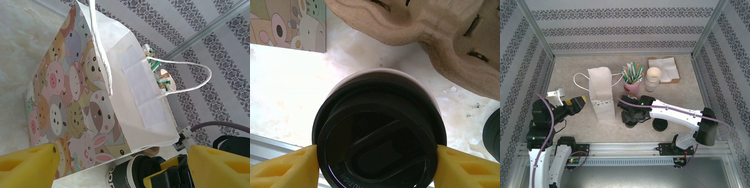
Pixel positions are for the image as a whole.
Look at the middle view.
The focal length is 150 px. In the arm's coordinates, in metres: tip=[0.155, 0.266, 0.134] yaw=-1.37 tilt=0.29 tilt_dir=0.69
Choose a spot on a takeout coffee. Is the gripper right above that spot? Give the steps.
Takeout coffee: at (378, 129)
Where the gripper would land: (376, 153)
Gap right in the image ≈ 0.002 m
Gap up in the image ≈ 0.019 m
Image right, in the arm's axes = (cos(yaw), sin(yaw)) = (cos(-1.37), sin(-1.37)) = (0.199, -0.980)
Image up, in the arm's axes = (-sin(yaw), cos(yaw)) = (0.980, 0.199)
Move = gap right × image right + gap up × image up = 0.002 × (0.199, -0.980) + 0.019 × (0.980, 0.199) = (0.019, 0.002) m
Goal = tip + move = (0.155, 0.266) + (0.019, 0.002) = (0.174, 0.268) m
Distance to move = √(0.019² + 0.002²) = 0.019 m
Lined up (within 0.02 m)? 0.019 < 0.02, so yes
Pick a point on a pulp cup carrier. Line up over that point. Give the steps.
Pulp cup carrier: at (426, 31)
Where the gripper would land: (376, 153)
Gap right in the image ≈ 0.032 m
Gap up in the image ≈ 0.077 m
Image right, in the arm's axes = (cos(yaw), sin(yaw)) = (cos(-1.37), sin(-1.37)) = (0.199, -0.980)
Image up, in the arm's axes = (-sin(yaw), cos(yaw)) = (0.980, 0.199)
Move = gap right × image right + gap up × image up = 0.032 × (0.199, -0.980) + 0.077 × (0.980, 0.199) = (0.082, -0.016) m
Goal = tip + move = (0.155, 0.266) + (0.082, -0.016) = (0.237, 0.250) m
Distance to move = √(0.082² + (-0.016)²) = 0.084 m
Lined up already (within 0.02 m)? 0.084 ≥ 0.02, so no
